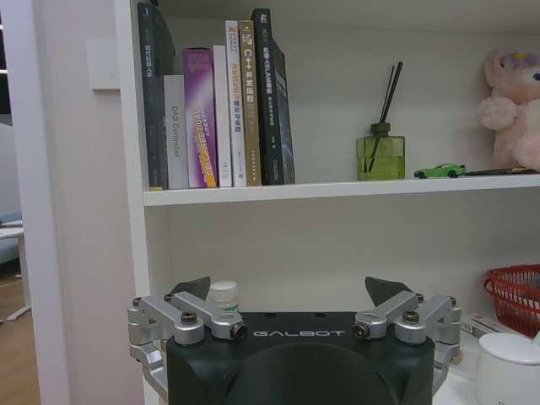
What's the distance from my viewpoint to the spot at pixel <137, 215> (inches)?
Approx. 15.8 inches.
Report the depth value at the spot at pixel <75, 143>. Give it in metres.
Approx. 0.622 metres.
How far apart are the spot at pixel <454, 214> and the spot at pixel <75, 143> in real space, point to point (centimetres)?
Approx. 82.5 centimetres.
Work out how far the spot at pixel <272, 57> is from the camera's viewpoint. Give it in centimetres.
Approx. 45.8 centimetres.
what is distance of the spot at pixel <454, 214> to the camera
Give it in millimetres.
Approx. 774 millimetres.
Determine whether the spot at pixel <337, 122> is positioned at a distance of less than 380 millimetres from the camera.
Nope.
